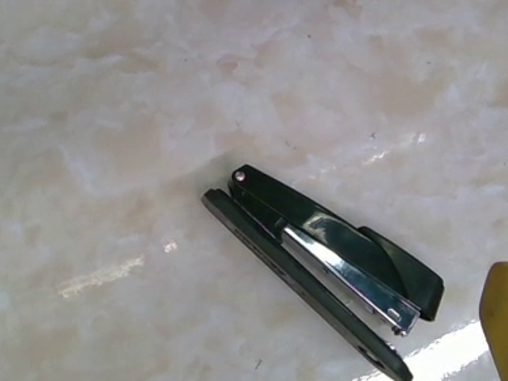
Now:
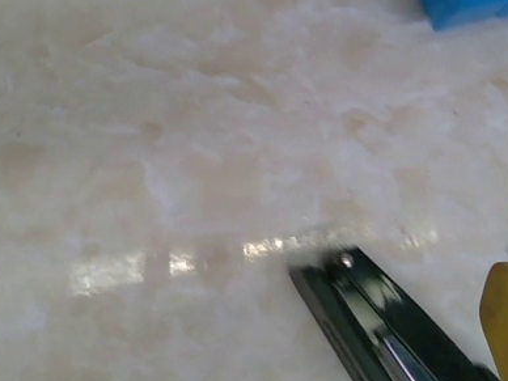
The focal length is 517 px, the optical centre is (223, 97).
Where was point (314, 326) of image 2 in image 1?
[233, 238]
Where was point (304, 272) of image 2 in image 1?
[208, 196]
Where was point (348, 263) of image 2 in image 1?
[241, 178]
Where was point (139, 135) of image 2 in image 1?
[49, 125]
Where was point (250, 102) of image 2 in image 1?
[137, 72]
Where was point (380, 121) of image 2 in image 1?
[248, 59]
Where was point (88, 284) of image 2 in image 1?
[37, 259]
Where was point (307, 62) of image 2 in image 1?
[176, 26]
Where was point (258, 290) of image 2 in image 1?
[180, 222]
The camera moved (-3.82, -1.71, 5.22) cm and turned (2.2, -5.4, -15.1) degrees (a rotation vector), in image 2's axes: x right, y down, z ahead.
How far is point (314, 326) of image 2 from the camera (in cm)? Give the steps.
Same point in image 1: (233, 238)
Lens distortion: small
Without the rotation = (233, 238) rotated by (-2.2, 5.4, 15.1) degrees = (241, 264)
Parallax in x = 241 - 314 = -73 px
Pixels from centre = 241 - 223 = 18 px
Depth = (focal length * move right - pixels from centre * move ahead) / parallax = (517 * (-3.82) - 18 * 5.22) / (-73) = (-1974.94 - 93.96) / (-73) = -2068.9 / (-73) = 28.3 cm
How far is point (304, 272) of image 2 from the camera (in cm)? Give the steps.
Same point in image 1: (208, 196)
Lens distortion: small
Without the rotation = (208, 196) rotated by (-2.2, 5.4, 15.1) degrees = (228, 215)
Parallax in x = 228 - 304 = -76 px
Pixels from centre = 228 - 223 = 5 px
Depth = (focal length * move right - pixels from centre * move ahead) / parallax = (517 * (-3.82) - 5 * 5.22) / (-76) = (-1974.94 - 26.1) / (-76) = -2001.04 / (-76) = 26.3 cm
